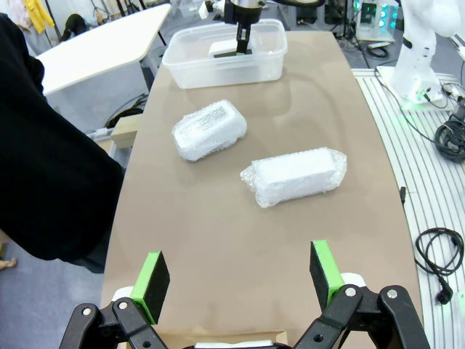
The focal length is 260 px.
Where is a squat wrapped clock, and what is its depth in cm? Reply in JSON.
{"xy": [209, 130], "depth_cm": 53.1}
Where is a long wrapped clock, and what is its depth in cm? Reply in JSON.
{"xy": [294, 177], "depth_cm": 43.0}
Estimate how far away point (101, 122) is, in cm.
212.5
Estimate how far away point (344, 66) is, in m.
0.68
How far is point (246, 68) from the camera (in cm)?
63.5
